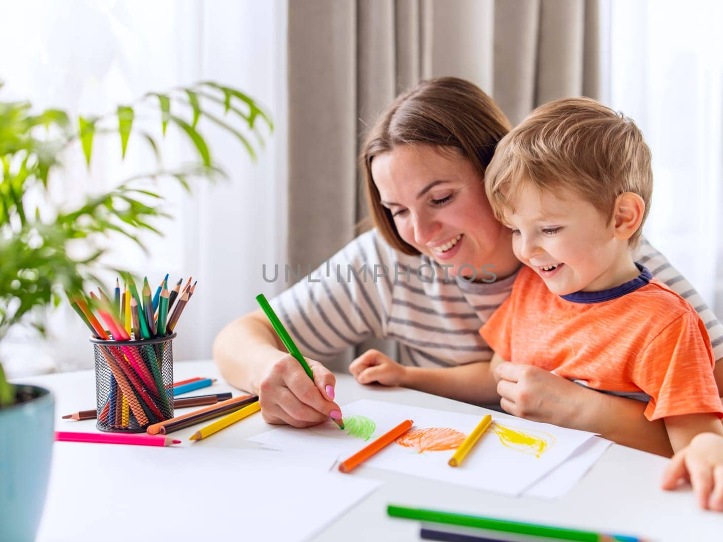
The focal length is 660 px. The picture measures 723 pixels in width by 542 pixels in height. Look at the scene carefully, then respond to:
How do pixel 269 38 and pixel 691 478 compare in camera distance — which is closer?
pixel 691 478

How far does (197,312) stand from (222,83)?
510mm

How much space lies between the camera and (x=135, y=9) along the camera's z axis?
1353mm

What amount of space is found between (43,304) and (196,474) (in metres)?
0.27

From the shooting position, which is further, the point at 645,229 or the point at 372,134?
the point at 645,229

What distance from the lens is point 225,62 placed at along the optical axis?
1.47 meters

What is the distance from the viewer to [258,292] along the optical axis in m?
1.57

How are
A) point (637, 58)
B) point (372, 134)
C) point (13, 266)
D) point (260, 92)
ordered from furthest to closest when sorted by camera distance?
1. point (637, 58)
2. point (260, 92)
3. point (372, 134)
4. point (13, 266)

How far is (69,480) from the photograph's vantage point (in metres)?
0.66

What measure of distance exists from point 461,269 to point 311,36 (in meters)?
0.70

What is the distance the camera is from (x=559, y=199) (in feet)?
2.92

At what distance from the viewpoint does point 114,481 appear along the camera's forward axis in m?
0.66

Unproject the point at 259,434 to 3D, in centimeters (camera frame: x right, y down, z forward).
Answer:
(-12, 20, 80)

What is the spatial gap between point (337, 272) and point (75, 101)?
61 cm

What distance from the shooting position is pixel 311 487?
0.63 metres

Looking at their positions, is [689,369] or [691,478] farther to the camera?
[689,369]

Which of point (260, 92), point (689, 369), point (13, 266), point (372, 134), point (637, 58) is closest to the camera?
point (13, 266)

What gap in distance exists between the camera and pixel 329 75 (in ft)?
5.00

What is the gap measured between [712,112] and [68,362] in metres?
2.07

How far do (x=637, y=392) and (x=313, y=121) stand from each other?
0.95 meters

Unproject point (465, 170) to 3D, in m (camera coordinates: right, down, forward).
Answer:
(0.17, -0.16, 1.07)

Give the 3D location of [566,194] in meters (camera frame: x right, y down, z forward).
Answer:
(0.28, -0.10, 0.89)

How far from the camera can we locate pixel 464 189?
3.48ft
